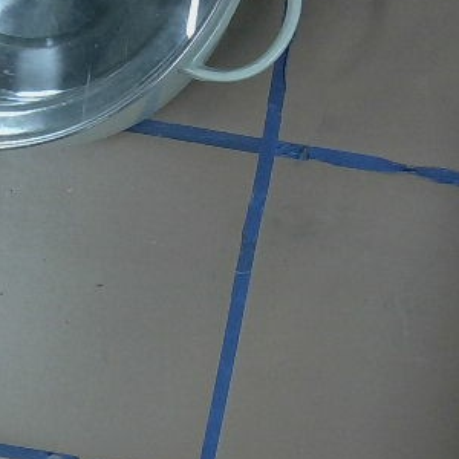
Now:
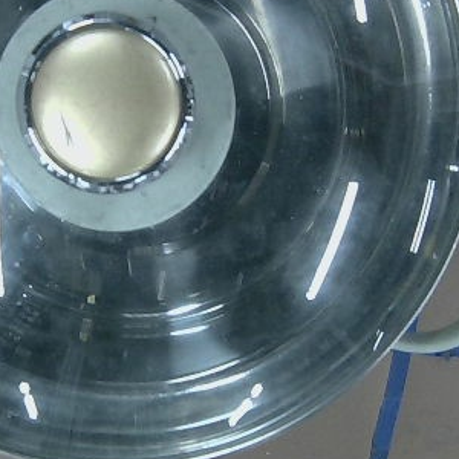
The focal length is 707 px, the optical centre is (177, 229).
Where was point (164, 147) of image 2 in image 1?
out of view
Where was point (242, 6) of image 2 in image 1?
out of view
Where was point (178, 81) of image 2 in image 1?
out of view
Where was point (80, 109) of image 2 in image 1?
out of view
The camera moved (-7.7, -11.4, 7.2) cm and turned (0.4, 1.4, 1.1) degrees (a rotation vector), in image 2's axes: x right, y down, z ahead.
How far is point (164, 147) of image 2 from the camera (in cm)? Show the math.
In image 1: out of view, so can't triangulate
Estimated depth: about 17.9 cm
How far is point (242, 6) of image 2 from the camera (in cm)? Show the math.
In image 1: out of view, so can't triangulate
Estimated depth: about 32.0 cm
